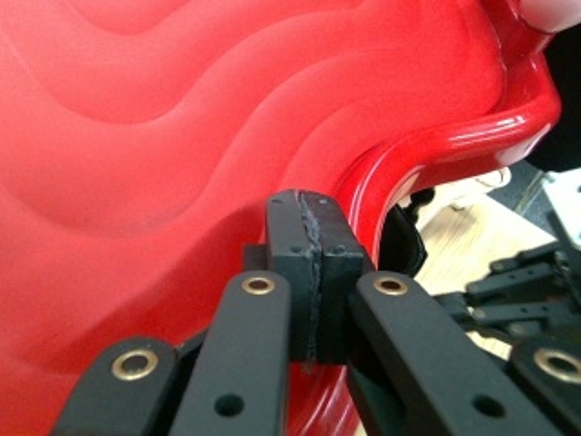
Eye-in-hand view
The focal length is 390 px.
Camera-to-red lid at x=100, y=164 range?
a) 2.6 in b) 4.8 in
b

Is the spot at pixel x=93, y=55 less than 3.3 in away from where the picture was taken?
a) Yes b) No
b

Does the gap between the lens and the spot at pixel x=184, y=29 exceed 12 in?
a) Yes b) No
b

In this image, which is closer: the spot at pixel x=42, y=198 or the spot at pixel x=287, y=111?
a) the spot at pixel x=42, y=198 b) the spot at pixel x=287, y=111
a

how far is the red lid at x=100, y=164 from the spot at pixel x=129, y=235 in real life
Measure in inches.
1.0 in

